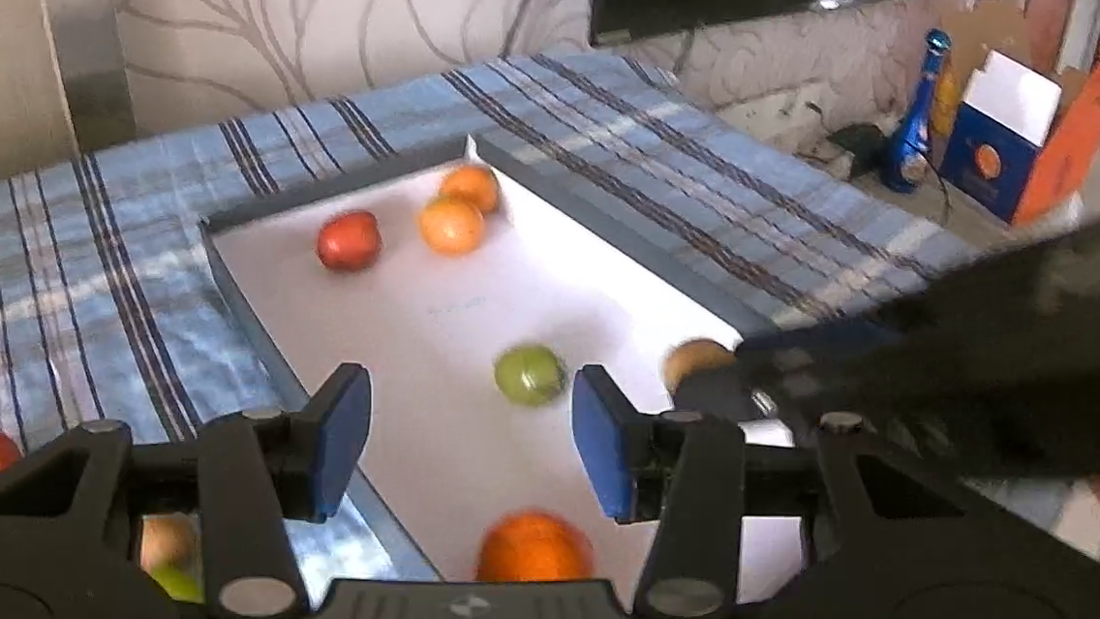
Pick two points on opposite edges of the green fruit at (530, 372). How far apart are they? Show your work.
Real span ≈ 2.6 cm
Edges: (530, 343), (530, 407)
Span in pixels = 407 − 343 = 64 px
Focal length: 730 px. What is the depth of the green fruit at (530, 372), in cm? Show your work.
Distance = focal length × real span ÷ span in pixels = 730 × 2.6 ÷ 64 = 29.7 cm
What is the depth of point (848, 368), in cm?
12.4
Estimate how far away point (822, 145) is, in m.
1.25
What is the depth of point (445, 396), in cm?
30.7
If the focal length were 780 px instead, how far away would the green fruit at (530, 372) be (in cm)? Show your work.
Distance = focal length × real span ÷ span in pixels = 780 × 2.6 ÷ 64 = 31.7 cm
